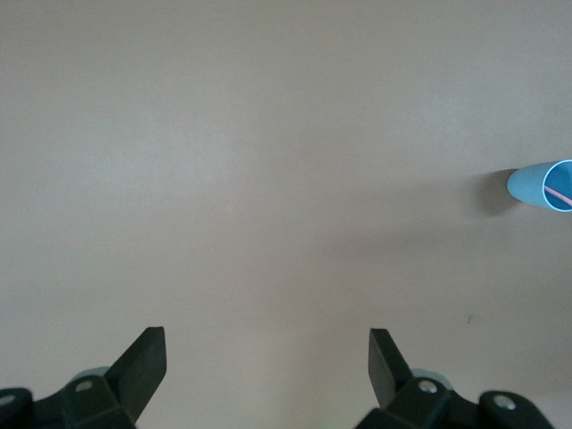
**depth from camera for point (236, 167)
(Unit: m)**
0.612

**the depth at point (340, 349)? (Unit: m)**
0.661

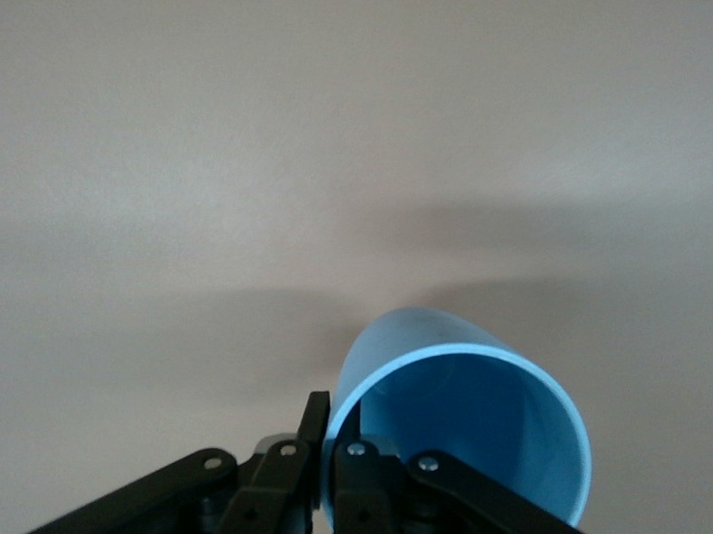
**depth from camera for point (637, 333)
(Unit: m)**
0.293

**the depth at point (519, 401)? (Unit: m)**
0.170

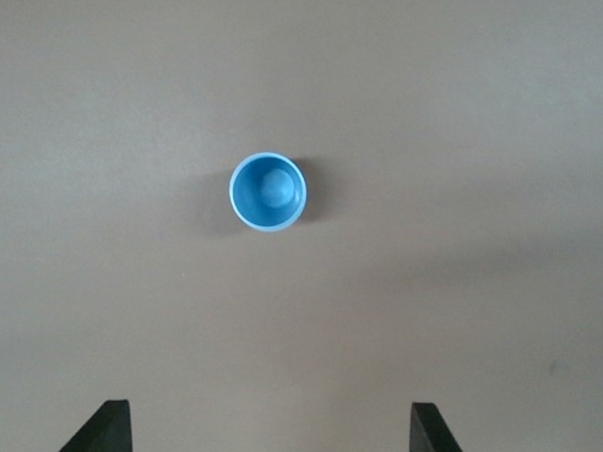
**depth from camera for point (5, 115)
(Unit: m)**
0.578

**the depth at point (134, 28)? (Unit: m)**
0.565

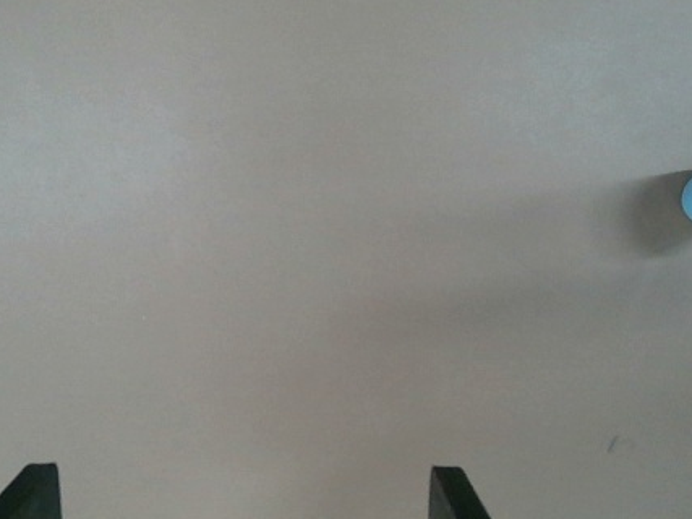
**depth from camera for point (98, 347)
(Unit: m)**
0.611

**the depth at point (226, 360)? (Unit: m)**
0.627

